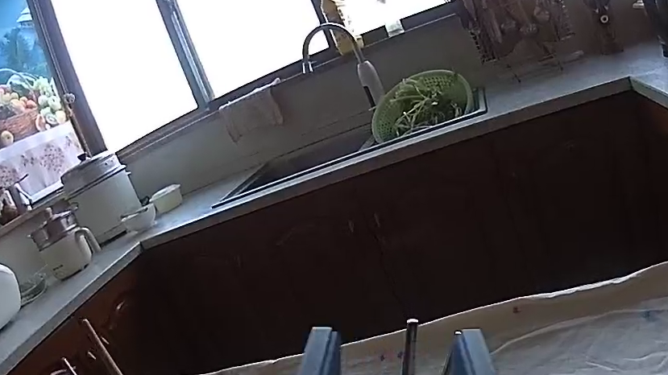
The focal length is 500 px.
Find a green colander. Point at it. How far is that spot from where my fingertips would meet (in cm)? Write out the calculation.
Where the fingertips would meet: at (394, 350), depth ~ 12.9 cm
Green colander: at (426, 99), depth ~ 137.8 cm
Forward = object depth - fingertip depth = 137.8 - 12.9 = 124.9 cm
Right of the fingertips ~ 10.2 cm
Down from the fingertips ~ -36.1 cm
Distance = sqrt(forward**2 + right**2 + down**2) = sqrt(124.9**2 + 10.2**2 + (-36.1)**2) = 130.4 cm
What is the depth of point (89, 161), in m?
1.593
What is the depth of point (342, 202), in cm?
123.0
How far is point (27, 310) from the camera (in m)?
1.145
